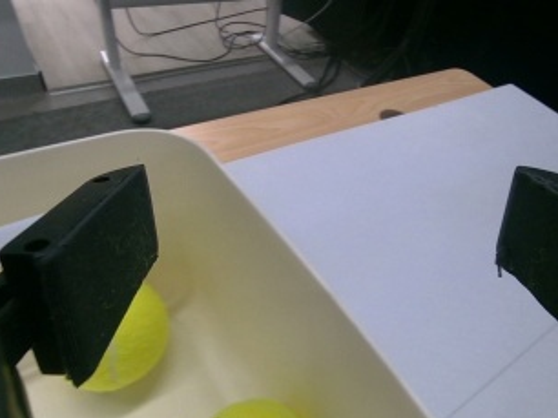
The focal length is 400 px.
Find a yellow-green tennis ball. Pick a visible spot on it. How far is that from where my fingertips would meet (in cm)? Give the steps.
Where the fingertips would meet: at (319, 201), depth ≈ 10.8 cm
Yellow-green tennis ball: at (132, 356), depth ≈ 22.0 cm
Ahead = object depth - fingertip depth = 22.0 - 10.8 = 11.2 cm
Right of the fingertips ≈ -10.0 cm
Down from the fingertips ≈ 8.2 cm
Straight-line distance = √(ahead² + right² + down²) = √(11.2² + (-10.0)² + 8.2²) = 17.1 cm
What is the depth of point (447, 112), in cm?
56.9
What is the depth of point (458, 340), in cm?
31.4
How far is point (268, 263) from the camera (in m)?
0.181
